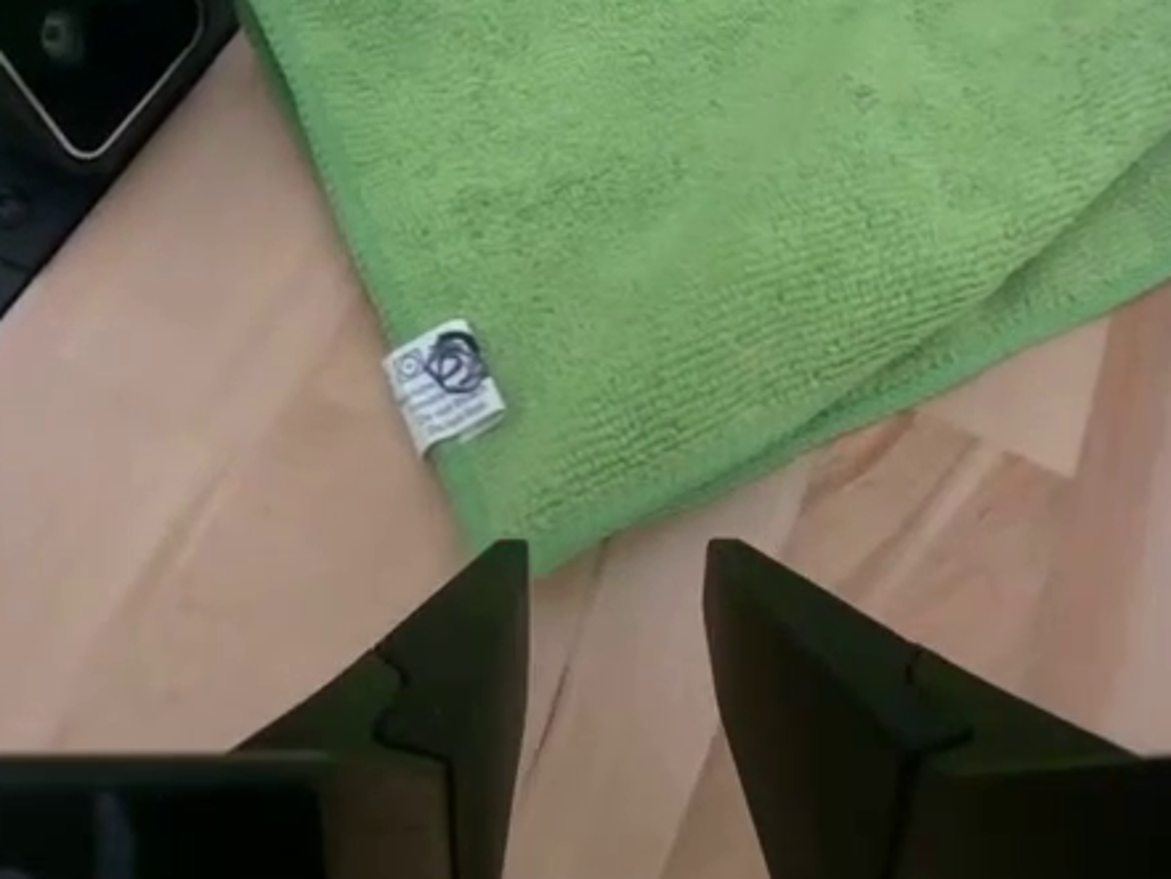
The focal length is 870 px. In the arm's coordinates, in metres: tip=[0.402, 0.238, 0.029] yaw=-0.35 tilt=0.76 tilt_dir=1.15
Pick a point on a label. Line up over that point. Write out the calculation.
Label: at (444, 386)
Where the gripper would land: (599, 626)
Offset right in the picture ~ -0.027 m
Offset up in the picture ~ 0.040 m
Picture right, in the arm's axes = (cos(yaw), sin(yaw)) = (cos(-0.35), sin(-0.35)) = (0.939, -0.343)
Picture up, in the arm's axes = (-sin(yaw), cos(yaw)) = (0.343, 0.939)
Move = offset right * picture right + offset up * picture up = -0.027 * (0.939, -0.343) + 0.040 * (0.343, 0.939) = (-0.012, 0.047) m
Goal = tip + move = (0.402, 0.238) + (-0.012, 0.047) = (0.390, 0.285) m
Distance to move = sqrt((-0.012)**2 + 0.047**2) = 0.049 m
Already lined up (within 0.02 m)? 0.049 >= 0.02, so no
